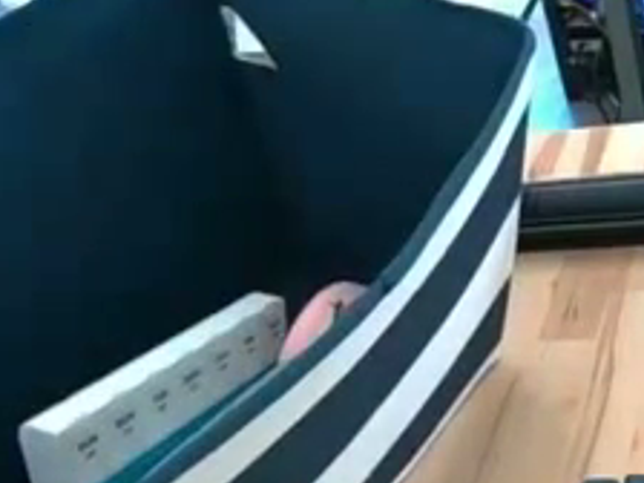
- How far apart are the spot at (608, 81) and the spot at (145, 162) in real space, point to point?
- About 217.4 cm
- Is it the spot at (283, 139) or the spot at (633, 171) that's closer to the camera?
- The spot at (283, 139)
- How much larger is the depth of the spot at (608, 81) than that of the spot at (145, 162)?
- About 193.5 cm
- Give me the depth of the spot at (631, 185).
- About 75.5 cm
